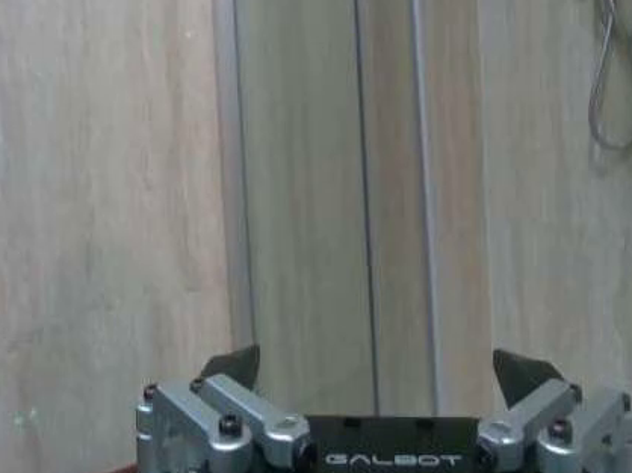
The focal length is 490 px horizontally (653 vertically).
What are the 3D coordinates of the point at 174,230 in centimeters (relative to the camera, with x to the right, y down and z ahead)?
(-25.4, -0.9, 91.6)

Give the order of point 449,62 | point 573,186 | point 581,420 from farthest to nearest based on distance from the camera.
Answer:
point 449,62, point 573,186, point 581,420

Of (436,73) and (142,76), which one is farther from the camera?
(436,73)

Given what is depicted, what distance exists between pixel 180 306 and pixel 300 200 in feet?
0.94

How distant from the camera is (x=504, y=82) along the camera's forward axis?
1.34m

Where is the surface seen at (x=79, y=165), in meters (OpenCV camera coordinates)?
(-0.382, -0.088, 0.827)

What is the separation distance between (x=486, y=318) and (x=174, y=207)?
0.92m

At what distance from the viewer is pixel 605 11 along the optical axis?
1117mm

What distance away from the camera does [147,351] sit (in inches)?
35.25

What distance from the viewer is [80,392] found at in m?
0.84

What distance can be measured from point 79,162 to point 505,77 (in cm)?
107.7

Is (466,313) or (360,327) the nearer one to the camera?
(360,327)

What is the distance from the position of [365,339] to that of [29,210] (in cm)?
53.6

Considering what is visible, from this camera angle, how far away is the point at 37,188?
0.80 m

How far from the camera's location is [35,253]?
0.80 meters

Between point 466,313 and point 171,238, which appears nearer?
point 171,238

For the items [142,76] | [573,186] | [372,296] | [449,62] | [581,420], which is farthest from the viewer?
[449,62]

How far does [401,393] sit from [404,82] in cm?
31.1

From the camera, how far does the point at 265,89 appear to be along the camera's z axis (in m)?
0.89

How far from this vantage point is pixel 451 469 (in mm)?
134

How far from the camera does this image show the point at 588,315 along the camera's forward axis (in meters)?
1.20

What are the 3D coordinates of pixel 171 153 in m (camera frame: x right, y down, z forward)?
(-0.259, -0.114, 0.908)

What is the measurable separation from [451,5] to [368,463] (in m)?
1.36
